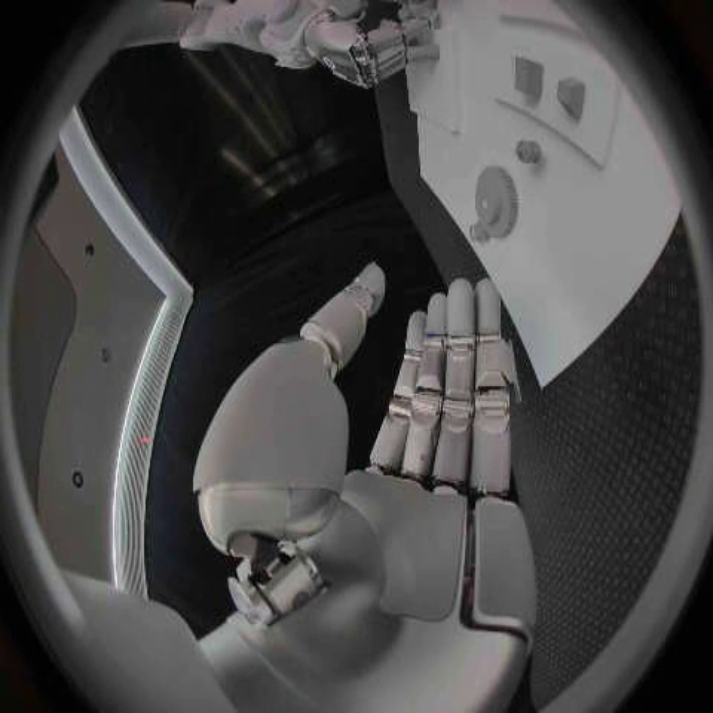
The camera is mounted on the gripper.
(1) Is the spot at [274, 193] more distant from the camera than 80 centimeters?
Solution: yes
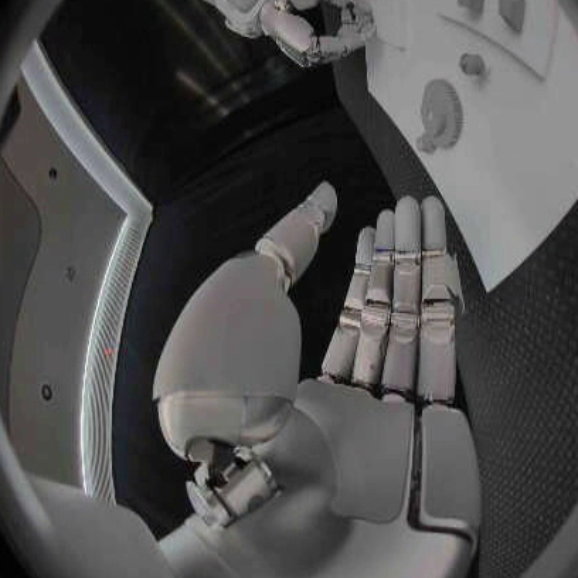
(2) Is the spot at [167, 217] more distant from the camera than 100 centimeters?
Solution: yes
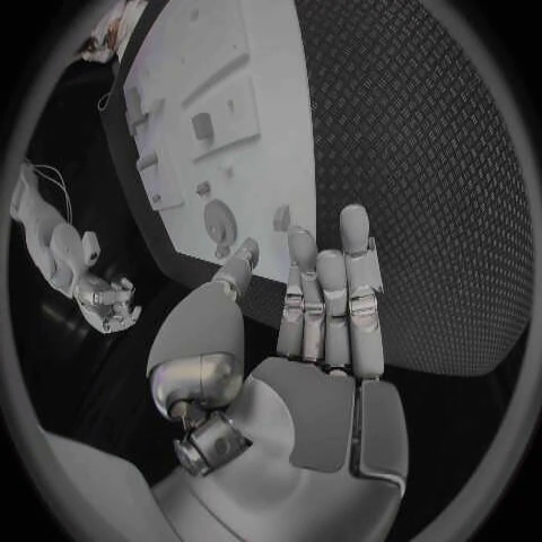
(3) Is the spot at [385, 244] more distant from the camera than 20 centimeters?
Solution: no
